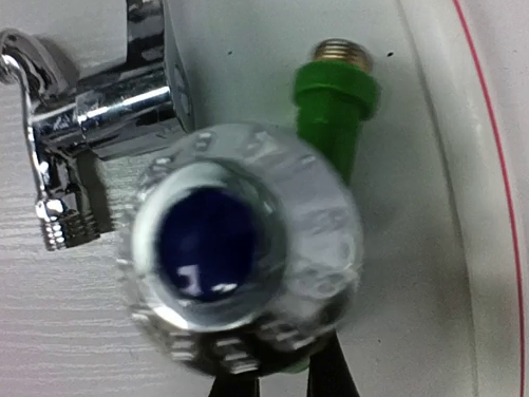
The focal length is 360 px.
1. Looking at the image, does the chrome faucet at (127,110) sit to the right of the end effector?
Nope
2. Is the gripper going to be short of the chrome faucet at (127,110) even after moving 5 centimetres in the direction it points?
Nope
